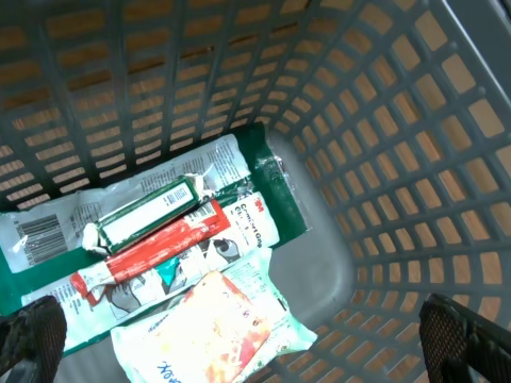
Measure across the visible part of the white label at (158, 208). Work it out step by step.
Real size ~ 8.2 cm
Edges: (108, 236), (190, 191)
Apparent size = sqrt((190 - 108)**2 + (236 - 191)**2) = 94 px
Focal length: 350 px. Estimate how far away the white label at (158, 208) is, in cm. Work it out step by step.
Depth = focal length * real size / apparent size = 350 * 8.2 / 94 = 30.5 cm
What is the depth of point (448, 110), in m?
0.24
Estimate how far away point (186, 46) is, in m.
0.21
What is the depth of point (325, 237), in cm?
39.4
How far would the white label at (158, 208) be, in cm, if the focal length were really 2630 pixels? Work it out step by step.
Depth = focal length * real size / apparent size = 2630 * 8.2 / 94 = 229.4 cm
